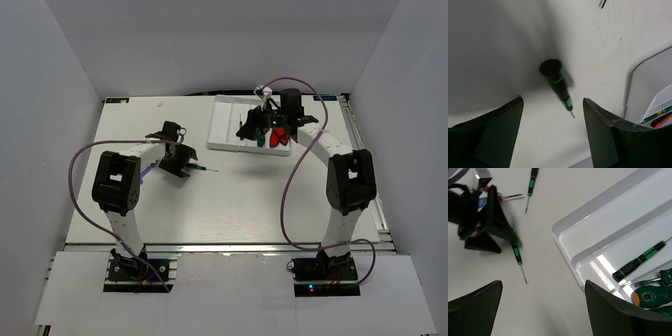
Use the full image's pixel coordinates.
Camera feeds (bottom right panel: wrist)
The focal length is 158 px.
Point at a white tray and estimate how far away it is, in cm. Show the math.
Pixel: (610, 228)
Opposite edges: (607, 189), (652, 269)
Size in pixels = √((652 − 607)² + (269 − 189)²) = 92 px
Actual size ≈ 16.4 cm
Depth = focal length × actual size ÷ size in pixels = 158 × 16.4 ÷ 92 = 28.2 cm
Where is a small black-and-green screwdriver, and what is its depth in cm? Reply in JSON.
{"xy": [517, 254], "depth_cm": 36.2}
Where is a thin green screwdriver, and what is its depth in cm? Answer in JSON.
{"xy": [640, 261], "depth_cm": 25.8}
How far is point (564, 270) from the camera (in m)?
0.319
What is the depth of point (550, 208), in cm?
37.1
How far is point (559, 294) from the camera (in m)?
0.311
